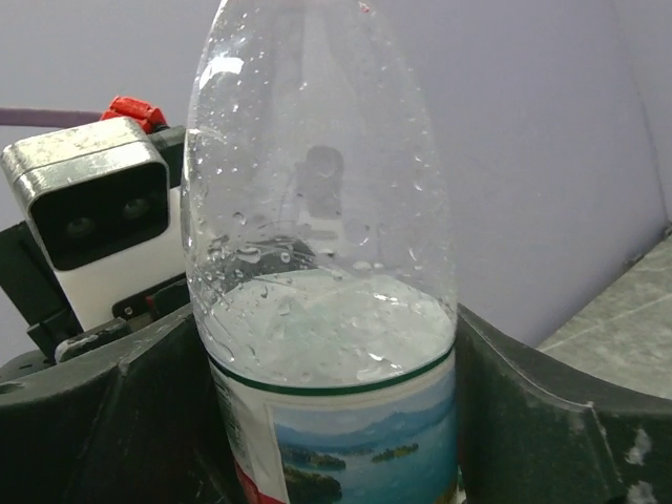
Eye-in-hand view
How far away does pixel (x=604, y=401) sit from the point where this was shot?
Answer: 6.6 centimeters.
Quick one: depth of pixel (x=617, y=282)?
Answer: 73.4 centimeters.
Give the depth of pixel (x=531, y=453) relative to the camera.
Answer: 7.2 centimeters.
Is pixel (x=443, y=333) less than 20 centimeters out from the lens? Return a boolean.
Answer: True
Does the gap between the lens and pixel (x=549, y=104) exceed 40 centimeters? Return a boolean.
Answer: True
